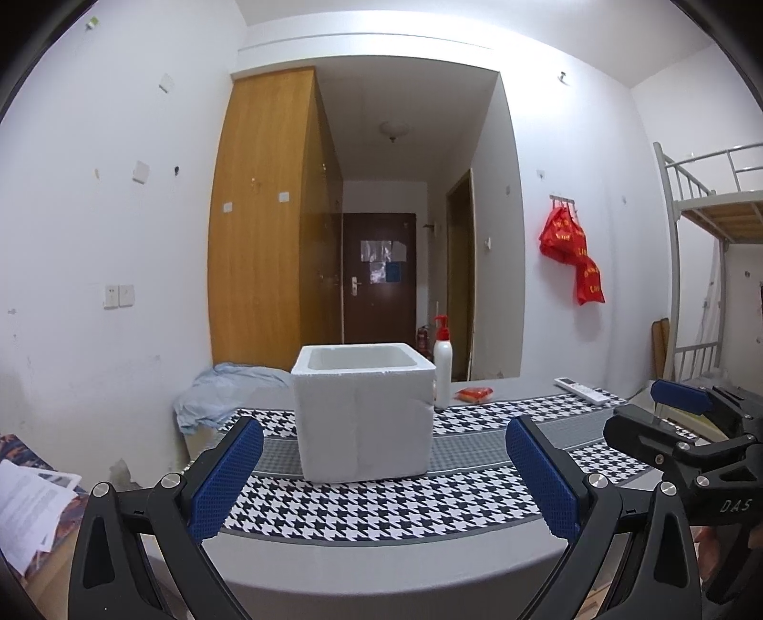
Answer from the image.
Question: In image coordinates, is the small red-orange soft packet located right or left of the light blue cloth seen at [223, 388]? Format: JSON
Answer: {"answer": "right"}

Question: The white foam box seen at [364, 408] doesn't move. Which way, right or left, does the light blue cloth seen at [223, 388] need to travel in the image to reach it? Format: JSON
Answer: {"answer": "right"}

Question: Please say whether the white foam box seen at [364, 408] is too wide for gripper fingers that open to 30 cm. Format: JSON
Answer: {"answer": false}

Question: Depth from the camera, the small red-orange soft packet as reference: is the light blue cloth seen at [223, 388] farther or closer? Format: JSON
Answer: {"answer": "farther"}

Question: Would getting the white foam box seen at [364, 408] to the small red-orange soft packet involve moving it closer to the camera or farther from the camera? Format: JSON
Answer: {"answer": "farther"}

